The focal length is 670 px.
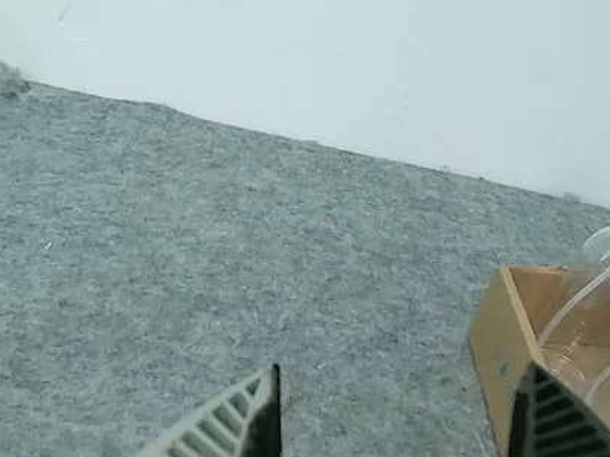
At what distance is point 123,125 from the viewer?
1.552ft

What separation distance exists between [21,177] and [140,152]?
7.4 centimetres

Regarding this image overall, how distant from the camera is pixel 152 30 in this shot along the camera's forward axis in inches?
19.74

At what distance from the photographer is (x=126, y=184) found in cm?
42.7

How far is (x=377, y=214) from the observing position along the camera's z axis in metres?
0.452

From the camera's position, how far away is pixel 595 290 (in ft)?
1.073

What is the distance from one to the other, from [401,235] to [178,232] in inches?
5.60

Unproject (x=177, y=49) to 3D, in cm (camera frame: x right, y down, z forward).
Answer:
(-9.1, -12.8, 50.8)

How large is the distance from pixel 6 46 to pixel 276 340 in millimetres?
325

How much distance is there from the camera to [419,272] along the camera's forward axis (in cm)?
41.5

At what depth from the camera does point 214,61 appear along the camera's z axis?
51.1 cm

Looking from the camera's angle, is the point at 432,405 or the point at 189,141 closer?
the point at 432,405

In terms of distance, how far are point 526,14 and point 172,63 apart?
25.5 centimetres

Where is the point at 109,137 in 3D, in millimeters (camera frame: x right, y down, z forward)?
(-128, -59, 460)

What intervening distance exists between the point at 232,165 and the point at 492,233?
184 mm

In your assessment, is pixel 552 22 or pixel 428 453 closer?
pixel 428 453

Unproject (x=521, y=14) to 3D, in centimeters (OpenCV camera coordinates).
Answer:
(15.0, -14.8, 46.8)

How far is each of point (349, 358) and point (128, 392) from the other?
11.2cm

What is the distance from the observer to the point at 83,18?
1.649 feet

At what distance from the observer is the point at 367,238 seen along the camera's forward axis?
0.431m
